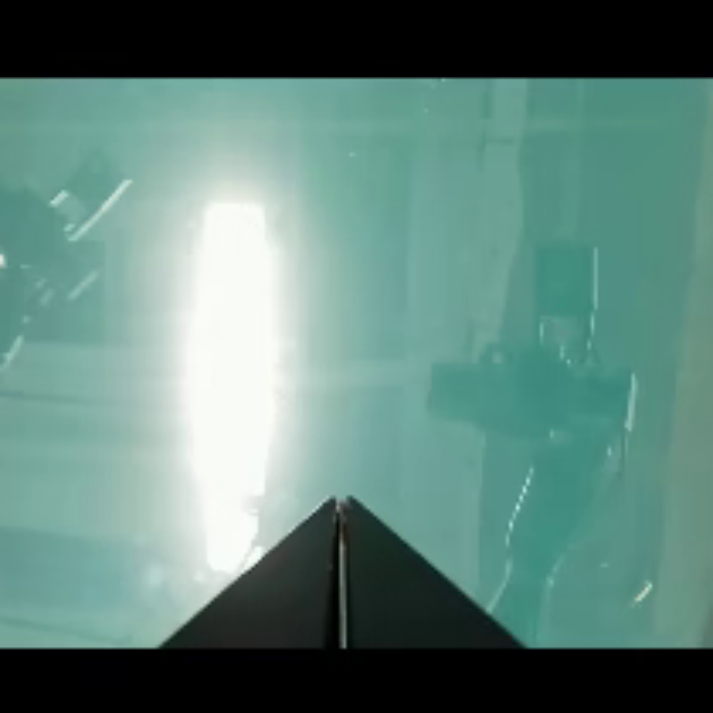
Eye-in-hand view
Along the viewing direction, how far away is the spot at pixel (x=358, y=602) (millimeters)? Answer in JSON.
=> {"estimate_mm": 135}
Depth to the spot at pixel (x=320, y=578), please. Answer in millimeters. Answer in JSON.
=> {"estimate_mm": 124}
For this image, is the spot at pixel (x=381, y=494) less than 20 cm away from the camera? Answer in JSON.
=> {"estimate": false}
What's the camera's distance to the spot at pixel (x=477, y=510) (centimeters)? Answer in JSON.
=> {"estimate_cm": 34.5}
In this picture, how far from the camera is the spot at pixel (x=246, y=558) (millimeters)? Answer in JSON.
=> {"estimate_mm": 370}
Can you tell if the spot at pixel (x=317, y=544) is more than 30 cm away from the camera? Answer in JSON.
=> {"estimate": false}
